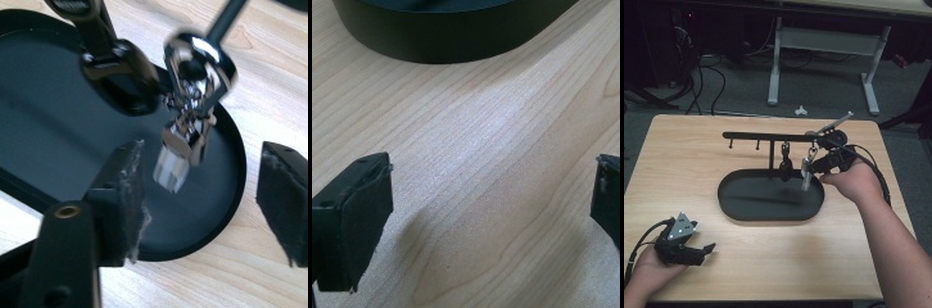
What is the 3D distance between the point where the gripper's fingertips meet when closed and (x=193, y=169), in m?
0.145

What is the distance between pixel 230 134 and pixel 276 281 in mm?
135

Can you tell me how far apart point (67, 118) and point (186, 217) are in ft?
0.478

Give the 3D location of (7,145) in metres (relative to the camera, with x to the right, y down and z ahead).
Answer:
(-0.137, -0.008, 0.275)

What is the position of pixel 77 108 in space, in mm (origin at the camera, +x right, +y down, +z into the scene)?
(-72, -44, 274)

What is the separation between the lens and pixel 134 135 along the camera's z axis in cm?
26.5

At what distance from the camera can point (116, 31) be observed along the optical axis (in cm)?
28.8

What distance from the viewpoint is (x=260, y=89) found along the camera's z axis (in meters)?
0.264

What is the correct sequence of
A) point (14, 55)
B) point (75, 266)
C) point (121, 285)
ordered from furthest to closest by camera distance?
1. point (14, 55)
2. point (121, 285)
3. point (75, 266)

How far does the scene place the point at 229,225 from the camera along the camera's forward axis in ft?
0.803

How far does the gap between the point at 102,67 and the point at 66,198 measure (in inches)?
5.60

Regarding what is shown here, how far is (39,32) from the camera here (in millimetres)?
290

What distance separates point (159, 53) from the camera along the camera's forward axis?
0.280 m

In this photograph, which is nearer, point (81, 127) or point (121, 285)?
point (121, 285)

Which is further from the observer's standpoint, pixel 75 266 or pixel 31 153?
pixel 31 153

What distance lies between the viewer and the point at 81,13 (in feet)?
0.425

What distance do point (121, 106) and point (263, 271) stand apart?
0.604ft

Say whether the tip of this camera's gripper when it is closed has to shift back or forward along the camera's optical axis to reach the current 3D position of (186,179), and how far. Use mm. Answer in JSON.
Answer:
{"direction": "forward", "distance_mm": 143}

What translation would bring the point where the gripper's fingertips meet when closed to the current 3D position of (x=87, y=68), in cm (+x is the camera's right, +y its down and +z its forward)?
(-5.7, -5.6, 5.3)

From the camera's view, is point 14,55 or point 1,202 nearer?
point 1,202

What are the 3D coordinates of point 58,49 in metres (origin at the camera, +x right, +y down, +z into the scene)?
(-0.094, -0.104, 0.286)

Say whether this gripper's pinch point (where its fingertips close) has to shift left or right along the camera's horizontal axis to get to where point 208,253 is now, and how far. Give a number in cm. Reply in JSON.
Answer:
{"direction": "right", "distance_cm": 2.9}

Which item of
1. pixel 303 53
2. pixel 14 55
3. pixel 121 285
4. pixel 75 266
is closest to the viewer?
pixel 75 266

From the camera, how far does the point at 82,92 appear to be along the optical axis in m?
0.276

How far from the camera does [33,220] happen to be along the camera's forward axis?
262 mm

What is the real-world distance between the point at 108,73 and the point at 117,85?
0.039 feet
